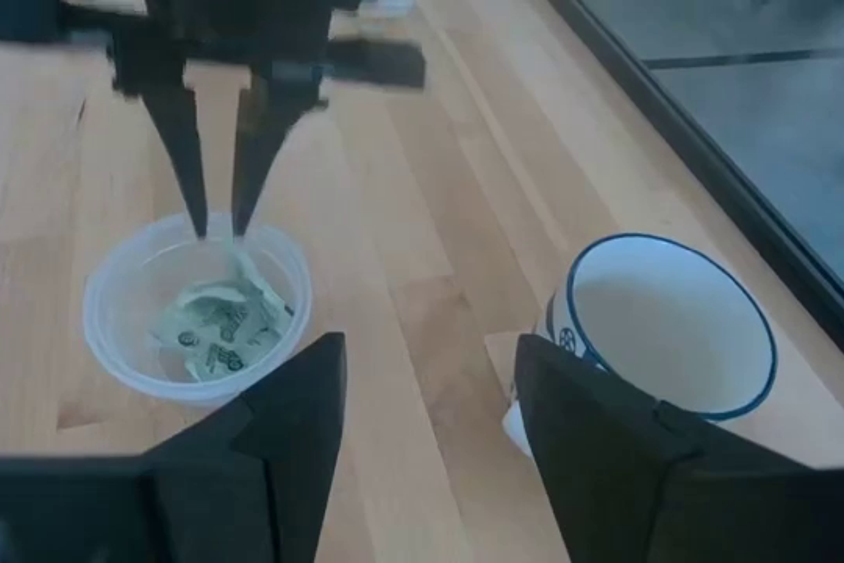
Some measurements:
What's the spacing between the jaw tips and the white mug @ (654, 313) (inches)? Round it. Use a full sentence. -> The white mug @ (654, 313) sits 7in from the gripper's fingertips.
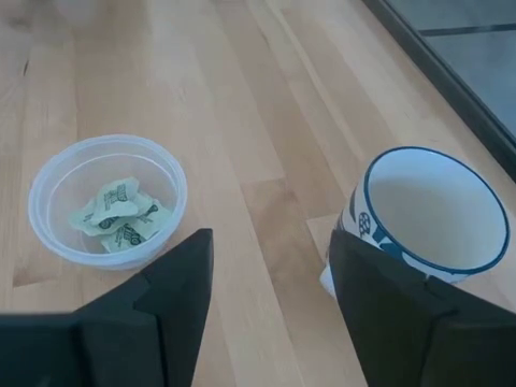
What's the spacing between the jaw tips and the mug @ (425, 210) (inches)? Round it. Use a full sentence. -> The mug @ (425, 210) sits 7in from the gripper's fingertips.
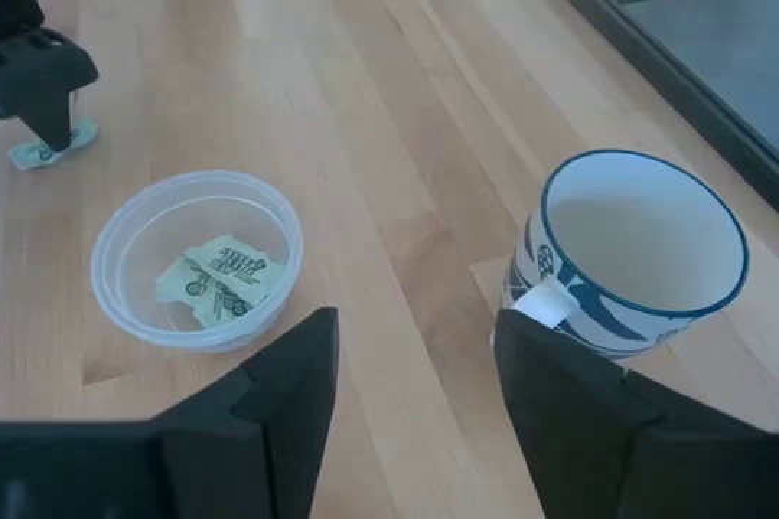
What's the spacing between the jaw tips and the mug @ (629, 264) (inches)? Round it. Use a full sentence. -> The mug @ (629, 264) sits 7in from the gripper's fingertips.
